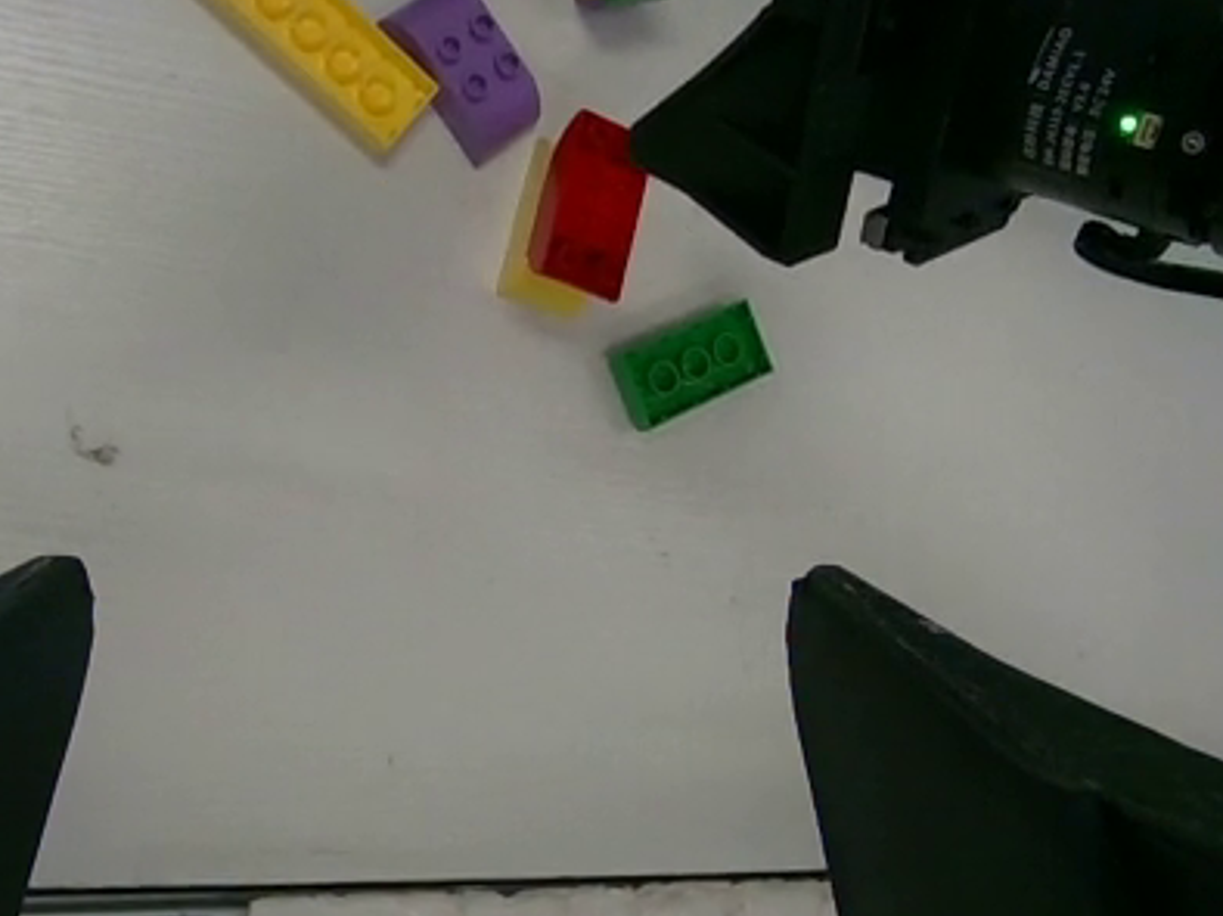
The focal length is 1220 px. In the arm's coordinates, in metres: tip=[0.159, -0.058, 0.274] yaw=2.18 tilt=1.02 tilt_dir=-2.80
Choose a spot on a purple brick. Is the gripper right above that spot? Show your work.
Purple brick: pixel (491, 104)
Where the gripper would land: (138, 560)
Offset right in the image ≈ 0.114 m
Offset up in the image ≈ 0.162 m
Image right, in the arm's axes = (cos(yaw), sin(yaw)) = (cos(2.18), sin(2.18)) = (-0.572, 0.820)
Image up, in the arm's axes = (-sin(yaw), cos(yaw)) = (-0.820, -0.572)
Move = offset right × image right + offset up × image up = 0.114 × (-0.572, 0.820) + 0.162 × (-0.820, -0.572) = (-0.198, 0.001) m
Target = tip + move = (0.159, -0.058) + (-0.198, 0.001) = (-0.039, -0.057) m
Length of the move = √((-0.198)² + 0.001²) = 0.198 m
Lined up (within 0.02 m)? 0.198 ≥ 0.02, so no
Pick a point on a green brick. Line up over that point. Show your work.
Green brick: pixel (690, 364)
Where the gripper would land: (138, 560)
Offset right in the image ≈ 0.202 m
Offset up in the image ≈ 0.075 m
Image right, in the arm's axes = (cos(yaw), sin(yaw)) = (cos(2.18), sin(2.18)) = (-0.572, 0.820)
Image up, in the arm's axes = (-sin(yaw), cos(yaw)) = (-0.820, -0.572)
Move = offset right × image right + offset up × image up = 0.202 × (-0.572, 0.820) + 0.075 × (-0.820, -0.572) = (-0.177, 0.123) m
Target = tip + move = (0.159, -0.058) + (-0.177, 0.123) = (-0.018, 0.065) m
Length of the move = √((-0.177)² + 0.123²) = 0.216 m
Lined up before moving (within 0.02 m)? 0.216 ≥ 0.02, so no
